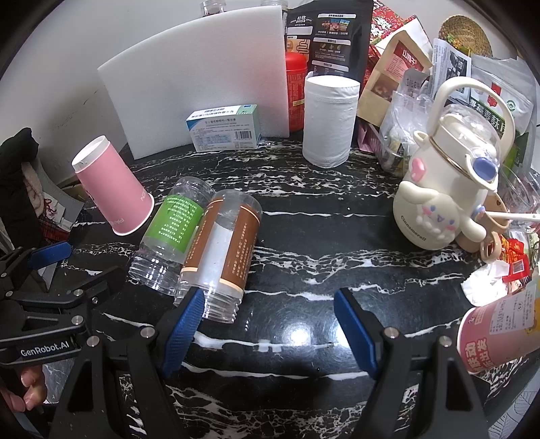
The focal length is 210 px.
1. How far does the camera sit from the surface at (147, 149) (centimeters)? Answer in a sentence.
From where the picture was taken, the surface at (147, 149) is about 37.6 cm away.
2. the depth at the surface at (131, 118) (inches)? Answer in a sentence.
Looking through the camera, the surface at (131, 118) is about 12.3 in away.
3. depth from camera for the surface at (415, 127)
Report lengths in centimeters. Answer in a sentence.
From the viewpoint of this photo, the surface at (415, 127) is 18.6 cm away.
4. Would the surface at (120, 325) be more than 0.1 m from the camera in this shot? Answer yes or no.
yes
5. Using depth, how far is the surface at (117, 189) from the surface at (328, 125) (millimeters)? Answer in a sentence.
distance from the surface at (117, 189) to the surface at (328, 125) is roughly 296 mm
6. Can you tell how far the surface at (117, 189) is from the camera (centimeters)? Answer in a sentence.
The surface at (117, 189) lies at roughly 21.9 cm from the camera.
